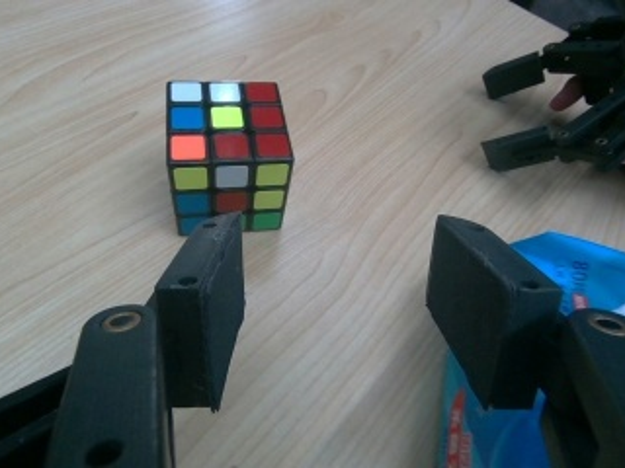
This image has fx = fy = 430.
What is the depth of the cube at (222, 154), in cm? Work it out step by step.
True size ≈ 5.5 cm
Edge pixels: (166, 159), (291, 150)
Size in the image = √((291 − 166)² + (159 − 150)²) = 125 px
Distance = focal length × true size / size in the image = 430 × 5.5 / 125 = 18.9 cm
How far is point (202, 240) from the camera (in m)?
0.09
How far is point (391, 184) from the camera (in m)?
0.27
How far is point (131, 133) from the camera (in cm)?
26.1
